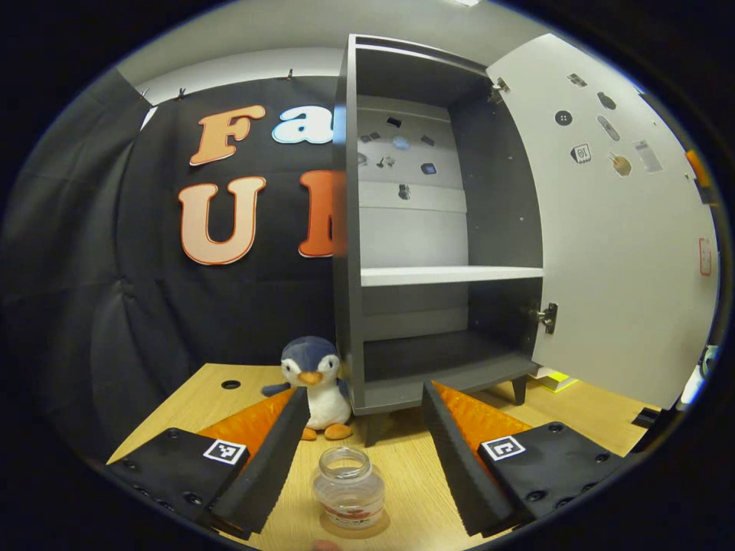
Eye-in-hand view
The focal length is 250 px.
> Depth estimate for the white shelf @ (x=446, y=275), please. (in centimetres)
31
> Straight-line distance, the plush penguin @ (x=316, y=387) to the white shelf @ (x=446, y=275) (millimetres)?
292
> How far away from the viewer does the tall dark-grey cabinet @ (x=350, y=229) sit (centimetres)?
28
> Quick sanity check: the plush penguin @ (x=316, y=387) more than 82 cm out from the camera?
no
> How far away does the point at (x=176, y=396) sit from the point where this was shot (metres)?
0.40
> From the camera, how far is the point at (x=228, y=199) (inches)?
25
